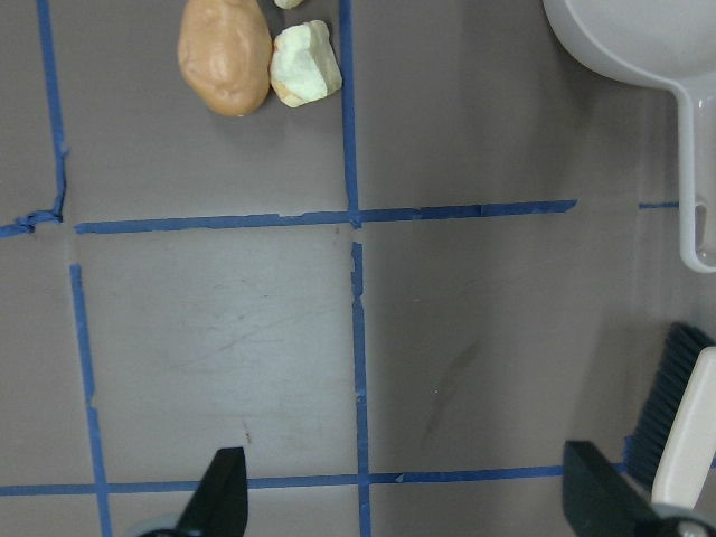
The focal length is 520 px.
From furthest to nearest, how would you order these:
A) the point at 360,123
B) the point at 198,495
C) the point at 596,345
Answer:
the point at 596,345, the point at 360,123, the point at 198,495

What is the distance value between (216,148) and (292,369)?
0.199 metres

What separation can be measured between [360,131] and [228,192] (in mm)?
120

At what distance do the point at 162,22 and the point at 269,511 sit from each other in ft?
1.409

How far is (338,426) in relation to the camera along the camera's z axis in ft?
1.524

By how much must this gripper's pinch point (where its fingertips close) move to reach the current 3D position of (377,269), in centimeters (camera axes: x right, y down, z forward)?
(0.2, -5.9, 28.0)

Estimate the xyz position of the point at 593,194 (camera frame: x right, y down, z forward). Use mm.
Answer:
(192, -63, 428)

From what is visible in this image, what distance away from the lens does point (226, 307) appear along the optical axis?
44.7 cm

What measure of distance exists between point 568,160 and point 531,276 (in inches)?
3.93

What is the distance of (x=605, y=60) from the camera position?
0.373 meters

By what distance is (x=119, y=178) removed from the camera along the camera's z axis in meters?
0.429

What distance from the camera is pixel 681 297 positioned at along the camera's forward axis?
0.442 metres

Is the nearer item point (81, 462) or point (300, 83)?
point (300, 83)

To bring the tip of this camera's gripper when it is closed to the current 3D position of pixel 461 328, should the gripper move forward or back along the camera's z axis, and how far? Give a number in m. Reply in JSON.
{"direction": "forward", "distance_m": 0.288}

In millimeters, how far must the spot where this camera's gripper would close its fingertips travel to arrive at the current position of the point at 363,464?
332

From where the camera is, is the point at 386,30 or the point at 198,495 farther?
the point at 386,30

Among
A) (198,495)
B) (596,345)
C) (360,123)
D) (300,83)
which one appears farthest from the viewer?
(596,345)

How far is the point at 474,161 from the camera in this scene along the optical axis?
0.425 metres

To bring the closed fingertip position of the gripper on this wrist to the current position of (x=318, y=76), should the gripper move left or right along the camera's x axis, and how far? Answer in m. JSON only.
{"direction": "left", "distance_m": 0.044}

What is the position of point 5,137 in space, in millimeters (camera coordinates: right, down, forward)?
(-291, -109, 423)

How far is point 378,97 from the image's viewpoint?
1.370ft

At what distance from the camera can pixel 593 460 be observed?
13.2cm

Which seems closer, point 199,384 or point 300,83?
point 300,83

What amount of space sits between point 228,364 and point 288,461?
105mm

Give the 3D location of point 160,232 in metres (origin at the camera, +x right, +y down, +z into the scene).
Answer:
(-0.168, -0.032, 0.436)

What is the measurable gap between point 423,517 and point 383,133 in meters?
0.346

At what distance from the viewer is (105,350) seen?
1.488ft
